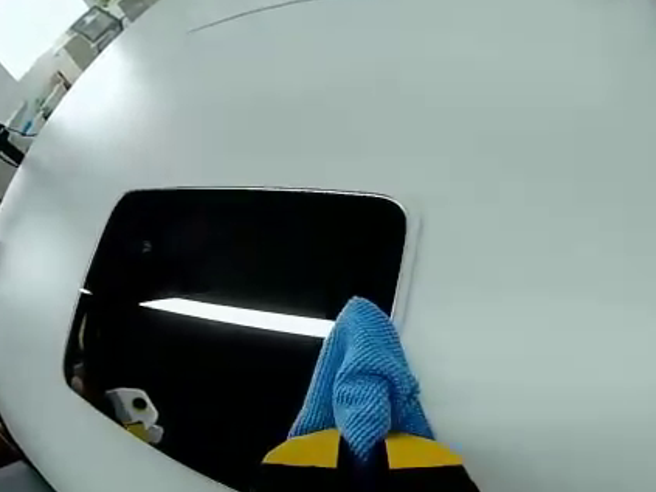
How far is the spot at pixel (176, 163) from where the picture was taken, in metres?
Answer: That's 0.226m.
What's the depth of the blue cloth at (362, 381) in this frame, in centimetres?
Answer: Maybe 9.9cm.
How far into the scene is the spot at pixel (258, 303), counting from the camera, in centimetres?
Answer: The depth is 15.3cm.
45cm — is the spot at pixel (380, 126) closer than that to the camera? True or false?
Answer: True
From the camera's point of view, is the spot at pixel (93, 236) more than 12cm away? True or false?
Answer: True
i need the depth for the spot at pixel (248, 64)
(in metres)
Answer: Approximately 0.272m.
